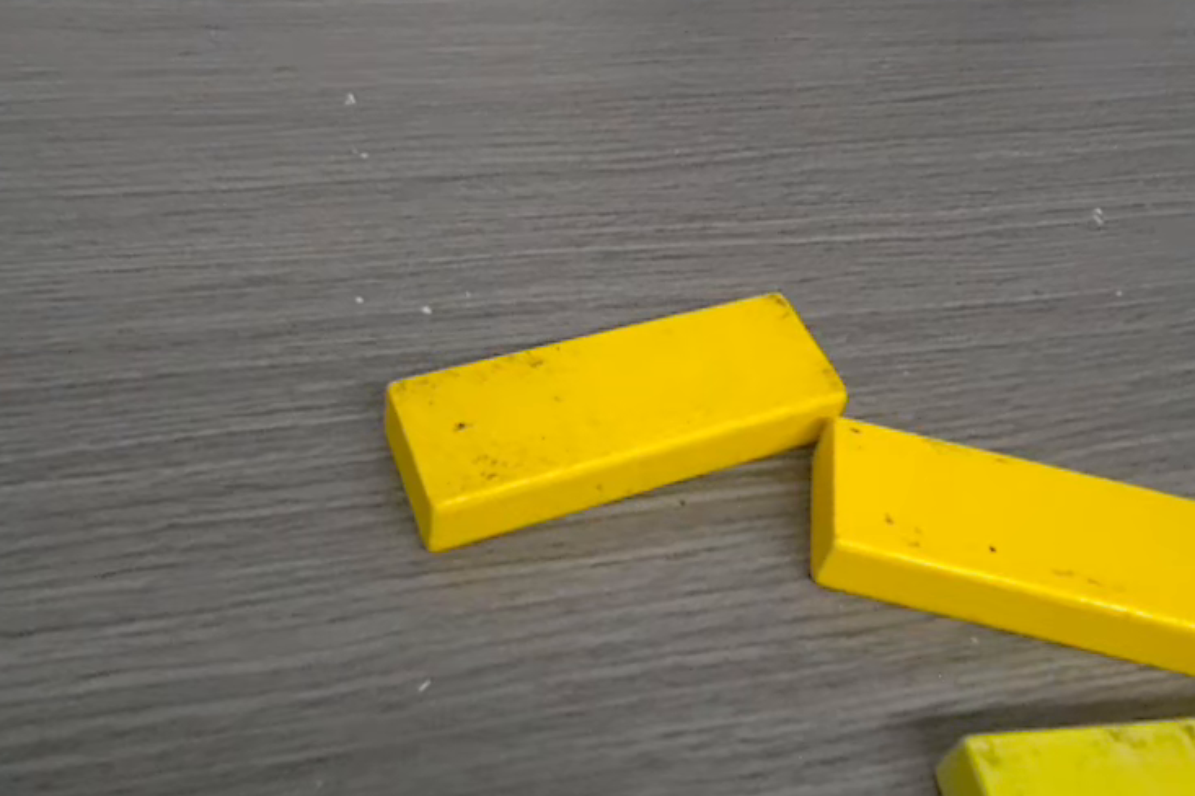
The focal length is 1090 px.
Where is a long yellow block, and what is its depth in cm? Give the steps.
Pixel: (1029, 548)
Edges: (1048, 639), (1086, 477)
Size in pixels = √((1086 − 1048)² + (639 − 477)²) = 166 px
Physical size ≈ 3.2 cm
Distance from the camera = focal length × physical size / size in pixels = 1090 × 3.2 / 166 = 21.0 cm
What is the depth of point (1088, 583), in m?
0.201
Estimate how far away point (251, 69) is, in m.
0.298
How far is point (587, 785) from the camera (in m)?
0.180
